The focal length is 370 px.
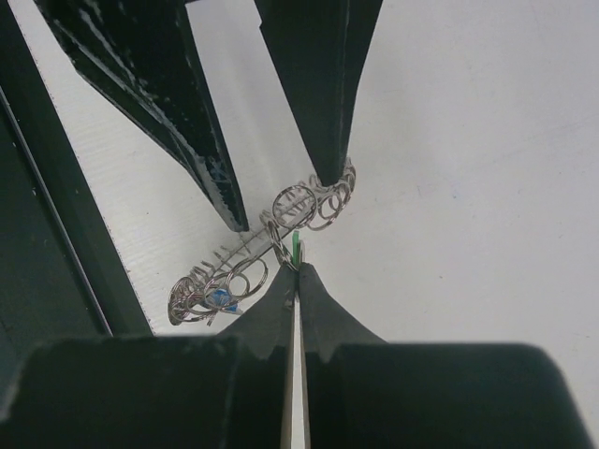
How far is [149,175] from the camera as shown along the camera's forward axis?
305 millimetres

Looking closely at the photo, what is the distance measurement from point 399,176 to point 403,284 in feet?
0.33

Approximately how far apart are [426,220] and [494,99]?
13.7cm

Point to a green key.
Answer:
(297, 247)

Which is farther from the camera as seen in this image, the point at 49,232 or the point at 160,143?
the point at 49,232

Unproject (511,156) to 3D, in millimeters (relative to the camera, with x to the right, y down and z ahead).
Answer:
(208, -72, 357)

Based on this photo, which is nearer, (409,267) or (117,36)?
(117,36)

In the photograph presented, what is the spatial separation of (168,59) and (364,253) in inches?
10.86

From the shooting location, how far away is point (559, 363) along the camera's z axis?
1.225 feet

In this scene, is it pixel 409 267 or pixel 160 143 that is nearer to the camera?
pixel 160 143

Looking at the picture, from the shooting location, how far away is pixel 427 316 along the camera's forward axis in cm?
34.8

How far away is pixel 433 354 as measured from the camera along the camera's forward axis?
0.03m

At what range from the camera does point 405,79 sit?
337 millimetres

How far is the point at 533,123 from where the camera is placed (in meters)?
0.36

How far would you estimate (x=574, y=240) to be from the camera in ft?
1.22

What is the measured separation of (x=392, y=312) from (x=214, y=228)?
0.18 metres

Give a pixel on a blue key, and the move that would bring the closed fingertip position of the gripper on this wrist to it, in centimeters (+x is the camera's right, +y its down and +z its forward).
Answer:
(220, 299), offset (-6.8, 4.3, 16.5)

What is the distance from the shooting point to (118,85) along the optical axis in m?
0.12

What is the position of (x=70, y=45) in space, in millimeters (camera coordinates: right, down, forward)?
(-68, -55, 107)
